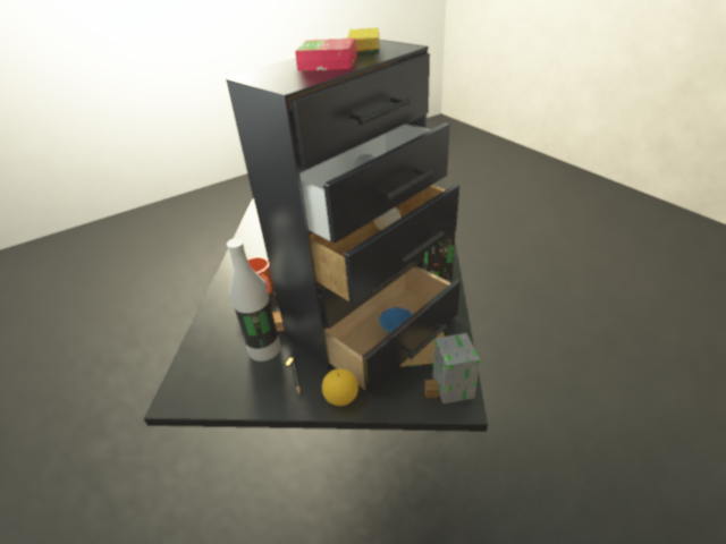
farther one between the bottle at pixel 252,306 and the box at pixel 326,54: The bottle.
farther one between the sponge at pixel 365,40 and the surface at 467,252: The surface at 467,252.
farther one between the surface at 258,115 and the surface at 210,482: The surface at 210,482.
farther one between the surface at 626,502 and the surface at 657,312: The surface at 657,312.
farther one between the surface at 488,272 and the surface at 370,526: The surface at 488,272.
